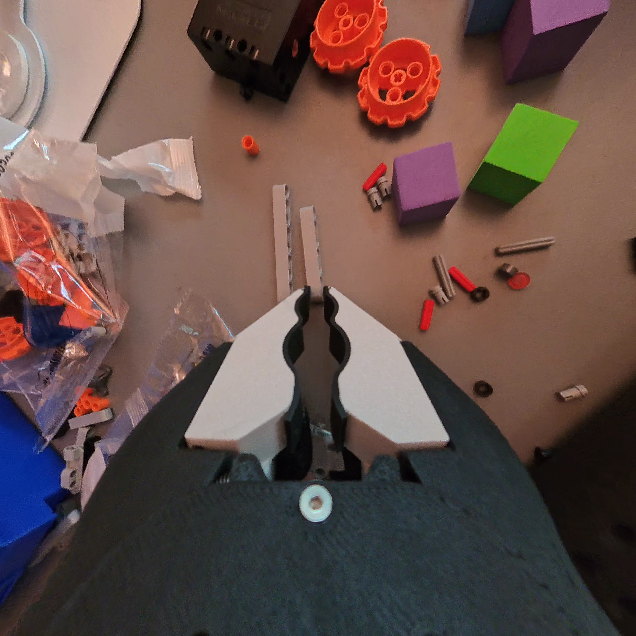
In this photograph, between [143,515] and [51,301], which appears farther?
[51,301]

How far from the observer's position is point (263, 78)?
0.148 meters

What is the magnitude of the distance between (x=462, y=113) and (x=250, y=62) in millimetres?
113

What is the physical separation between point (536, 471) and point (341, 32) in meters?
0.239

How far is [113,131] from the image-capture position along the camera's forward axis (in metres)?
0.189

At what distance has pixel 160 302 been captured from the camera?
0.612ft

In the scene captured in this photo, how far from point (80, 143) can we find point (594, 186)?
0.264 metres

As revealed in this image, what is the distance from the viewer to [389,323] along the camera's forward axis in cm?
15.0

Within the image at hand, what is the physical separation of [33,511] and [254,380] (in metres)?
0.225

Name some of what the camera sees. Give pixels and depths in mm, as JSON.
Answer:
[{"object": "tiny orange bush", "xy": [250, 145], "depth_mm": 163}, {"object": "green block", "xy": [521, 155], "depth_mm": 110}, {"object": "longer grey beam", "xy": [282, 240], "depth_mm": 158}, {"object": "table", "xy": [223, 247], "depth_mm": 173}, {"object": "black perforated block", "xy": [247, 44], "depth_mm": 136}, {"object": "purple cube", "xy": [425, 182], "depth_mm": 120}]

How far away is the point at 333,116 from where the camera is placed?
0.153m

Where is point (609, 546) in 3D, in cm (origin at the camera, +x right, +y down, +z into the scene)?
(12.1, 9.5, 11.1)

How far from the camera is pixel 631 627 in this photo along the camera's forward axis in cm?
11.1

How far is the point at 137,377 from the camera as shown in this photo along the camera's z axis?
195 millimetres

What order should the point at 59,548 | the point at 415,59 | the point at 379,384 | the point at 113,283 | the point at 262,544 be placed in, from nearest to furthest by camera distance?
the point at 262,544, the point at 379,384, the point at 415,59, the point at 113,283, the point at 59,548

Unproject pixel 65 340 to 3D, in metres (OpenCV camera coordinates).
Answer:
(-0.179, 0.016, 0.189)

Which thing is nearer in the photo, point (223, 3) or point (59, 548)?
point (223, 3)

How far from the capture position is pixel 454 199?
118mm
